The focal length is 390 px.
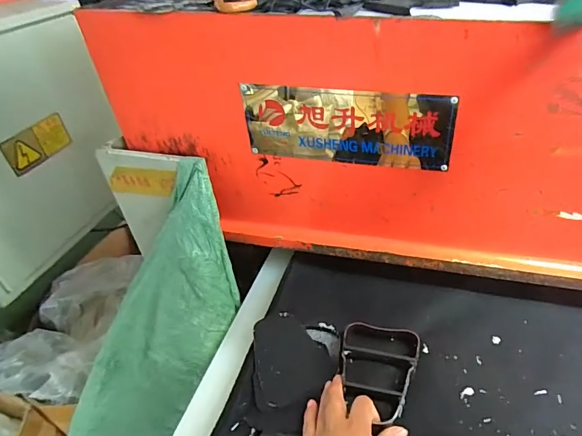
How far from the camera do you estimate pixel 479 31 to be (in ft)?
1.257

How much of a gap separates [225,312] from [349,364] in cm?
21.1

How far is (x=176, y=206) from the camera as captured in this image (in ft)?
1.972

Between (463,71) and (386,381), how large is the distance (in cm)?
38.3

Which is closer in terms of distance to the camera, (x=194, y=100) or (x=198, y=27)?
(x=198, y=27)

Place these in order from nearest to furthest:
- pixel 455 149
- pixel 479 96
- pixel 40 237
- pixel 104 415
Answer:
pixel 479 96, pixel 455 149, pixel 104 415, pixel 40 237

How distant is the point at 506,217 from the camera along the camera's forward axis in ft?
1.665

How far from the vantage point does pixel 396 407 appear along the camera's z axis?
448 mm

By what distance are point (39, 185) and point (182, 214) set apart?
0.548 metres

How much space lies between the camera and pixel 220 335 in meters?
0.601

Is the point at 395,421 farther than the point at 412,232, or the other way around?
the point at 412,232

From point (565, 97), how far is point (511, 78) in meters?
0.066

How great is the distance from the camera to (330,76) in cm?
46.8

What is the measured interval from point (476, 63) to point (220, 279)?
45.6 cm

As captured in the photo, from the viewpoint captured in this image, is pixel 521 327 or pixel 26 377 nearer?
pixel 521 327

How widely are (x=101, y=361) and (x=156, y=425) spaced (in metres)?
0.134

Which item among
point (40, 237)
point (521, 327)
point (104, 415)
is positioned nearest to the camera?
point (521, 327)

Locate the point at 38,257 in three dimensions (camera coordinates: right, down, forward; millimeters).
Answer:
(-557, 87, 971)

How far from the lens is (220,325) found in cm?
60.1

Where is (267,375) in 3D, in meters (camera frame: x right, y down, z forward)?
(-0.027, 0.202, 0.515)

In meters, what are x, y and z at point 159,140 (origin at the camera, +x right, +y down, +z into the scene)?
(-0.194, -0.118, 0.623)

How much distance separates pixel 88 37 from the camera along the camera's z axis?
1.759 feet

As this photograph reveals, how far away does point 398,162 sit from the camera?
0.509 m
